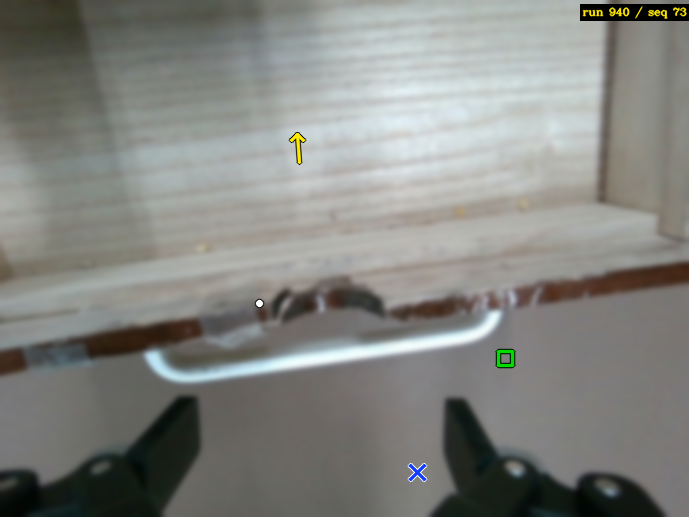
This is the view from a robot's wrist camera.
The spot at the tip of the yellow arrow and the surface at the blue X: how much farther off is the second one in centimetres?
roughly 18.1 cm
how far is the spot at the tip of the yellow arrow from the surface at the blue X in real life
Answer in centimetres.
roughly 32.2 cm
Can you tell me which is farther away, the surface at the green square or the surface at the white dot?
the surface at the green square
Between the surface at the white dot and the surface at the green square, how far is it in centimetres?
roughly 27.6 cm
